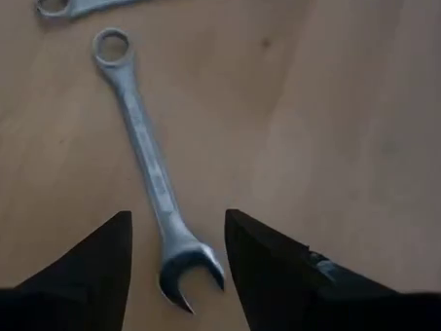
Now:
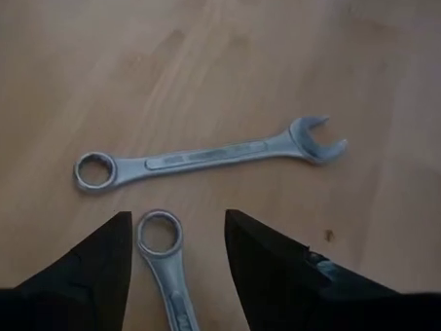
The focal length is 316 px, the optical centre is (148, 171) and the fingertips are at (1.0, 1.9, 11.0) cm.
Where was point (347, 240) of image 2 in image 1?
[278, 52]
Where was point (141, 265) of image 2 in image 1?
[98, 78]
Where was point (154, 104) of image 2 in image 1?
out of view
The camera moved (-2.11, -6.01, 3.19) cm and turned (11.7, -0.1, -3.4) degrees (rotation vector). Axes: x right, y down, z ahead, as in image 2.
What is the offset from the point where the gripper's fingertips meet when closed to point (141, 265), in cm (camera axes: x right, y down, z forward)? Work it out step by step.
Match in image 1: (98, 78)
Lens distortion: small
Without the rotation = (98, 78) rotated by (-11.7, 0.1, 3.4) degrees = (104, 142)
Disparity in y = 142 − 265 = -123 px
Pixels from centre = 142 − 171 = -29 px
Depth = (focal length × move down − pixels from centre × move ahead) ÷ disparity = (316 × (-6.01) − (-29) × 3.19) ÷ (-123) = (-1899.16 − (-92.51)) ÷ (-123) = -1806.65 ÷ (-123) = 14.7 cm
Right of the camera = (x − centre x) × depth ÷ focal length = (141 − 148) × 14.7 ÷ 316 = -0.3 cm
Down from the camera = (y − centre y) × depth ÷ focal length = (265 − 171) × 14.7 ÷ 316 = 4.4 cm
Offset = (right, down, depth) − fingertips = (-0.3, 4.4, 14.7) − (1.0, 1.9, 11.0) = (-1.3, 2.5, 3.7) cm
Would the fingertips close on that exact spot? no
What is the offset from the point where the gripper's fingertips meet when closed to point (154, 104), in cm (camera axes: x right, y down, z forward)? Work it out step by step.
Match in image 1: out of view, so can't triangulate
Estimated depth ≈ 18.4 cm
Right of the camera = (x − centre x) × depth ÷ focal length = (154 − 148) × 18.4 ÷ 316 = 0.3 cm
Down from the camera = (y − centre y) × depth ÷ focal length = (104 − 171) × 18.4 ÷ 316 = -3.9 cm
Offset = (right, down, depth) − fingertips = (0.3, -3.9, 18.4) − (1.0, 1.9, 11.0) = (-0.7, -5.8, 7.4) cm
Would the fingertips close on that exact spot? no
